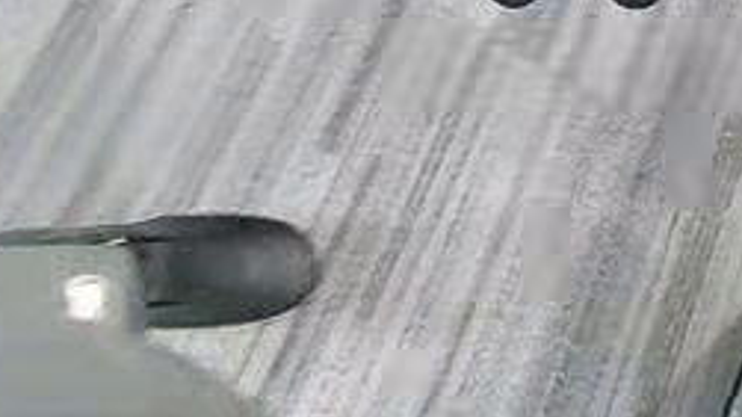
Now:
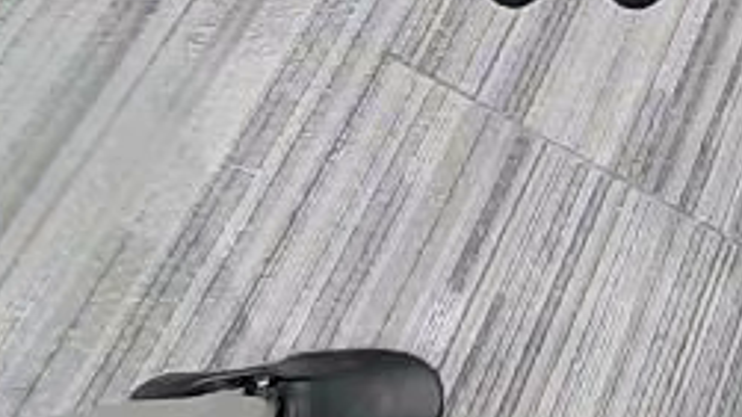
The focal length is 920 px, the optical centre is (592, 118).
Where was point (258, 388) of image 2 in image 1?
[116, 246]
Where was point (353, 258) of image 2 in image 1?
[217, 115]
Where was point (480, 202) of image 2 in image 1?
[355, 61]
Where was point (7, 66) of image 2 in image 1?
out of view
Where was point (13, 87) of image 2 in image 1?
out of view
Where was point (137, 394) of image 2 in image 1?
out of view
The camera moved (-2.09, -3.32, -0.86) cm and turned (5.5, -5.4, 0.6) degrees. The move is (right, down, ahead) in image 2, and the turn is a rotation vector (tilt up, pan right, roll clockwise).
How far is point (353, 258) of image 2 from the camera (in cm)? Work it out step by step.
In image 1: (217, 115)
Lens distortion: small
Corrected for the turn = (217, 115) rotated by (-5.5, 5.4, -0.6) degrees = (314, 206)
Disparity in y = 206 − 258 = -52 px
Pixels from centre = 206 − 118 = 88 px
Depth = (focal length × move down − pixels from centre × move ahead) / disparity = (920 × (-3.32) − 88 × (-0.86)) / (-52) = (-3054.4 − (-75.68)) / (-52) = -2978.72 / (-52) = 57.3 cm
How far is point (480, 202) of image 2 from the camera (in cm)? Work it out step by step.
In image 1: (355, 61)
Lens distortion: small
Corrected for the turn = (355, 61) rotated by (-5.5, 5.4, -0.6) degrees = (446, 152)
Disparity in y = 152 − 202 = -50 px
Pixels from centre = 152 − 118 = 34 px
Depth = (focal length × move down − pixels from centre × move ahead) / disparity = (920 × (-3.32) − 34 × (-0.86)) / (-50) = (-3054.4 − (-29.24)) / (-50) = -3025.16 / (-50) = 60.5 cm
